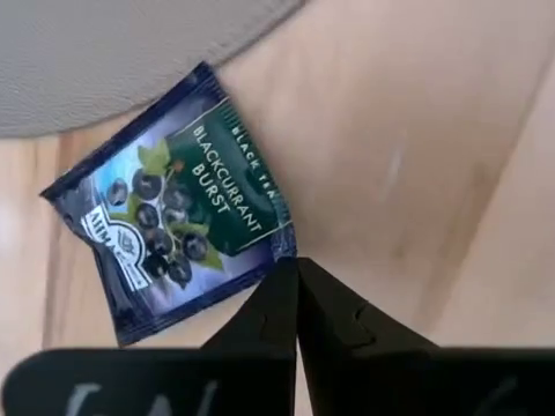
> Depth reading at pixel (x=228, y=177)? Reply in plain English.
Pixel (x=228, y=177) appears at a camera distance of 11.4 cm.
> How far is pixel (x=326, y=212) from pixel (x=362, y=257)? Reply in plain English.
As the crow flies, pixel (x=326, y=212) to pixel (x=362, y=257) is 1.8 cm.
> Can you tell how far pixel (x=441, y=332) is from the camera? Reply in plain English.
The camera sees pixel (x=441, y=332) at a depth of 11.8 cm.
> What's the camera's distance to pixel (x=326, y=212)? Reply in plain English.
The scene depth at pixel (x=326, y=212) is 11.6 cm.
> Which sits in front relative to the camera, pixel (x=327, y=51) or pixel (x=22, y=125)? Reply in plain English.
Of the two, pixel (x=327, y=51) and pixel (x=22, y=125), the one nearest the camera is pixel (x=327, y=51).
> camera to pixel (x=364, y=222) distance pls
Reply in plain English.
From where the picture was taken, pixel (x=364, y=222) is about 11.4 cm away.
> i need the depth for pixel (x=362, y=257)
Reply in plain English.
Relative to the camera, pixel (x=362, y=257) sits at a depth of 11.7 cm.
